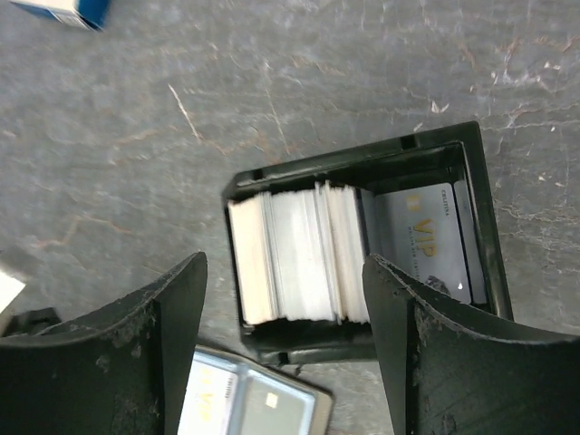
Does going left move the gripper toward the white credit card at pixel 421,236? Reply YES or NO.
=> NO
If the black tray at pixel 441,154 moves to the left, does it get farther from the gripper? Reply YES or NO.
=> NO
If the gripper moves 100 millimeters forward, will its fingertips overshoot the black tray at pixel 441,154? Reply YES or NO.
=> YES
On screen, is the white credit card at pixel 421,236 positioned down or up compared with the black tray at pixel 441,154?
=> down
